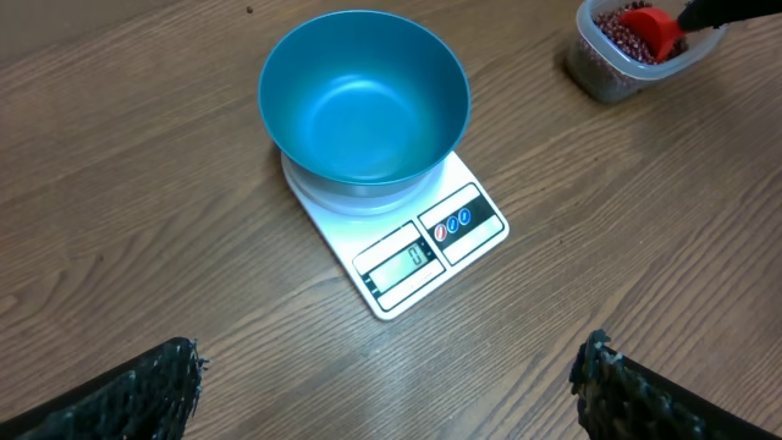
do i go right to grab the display?
Answer: Yes.
Measured only along the gripper's pointing direction, how far away from the fingertips is the display?
Answer: 0.230 m.
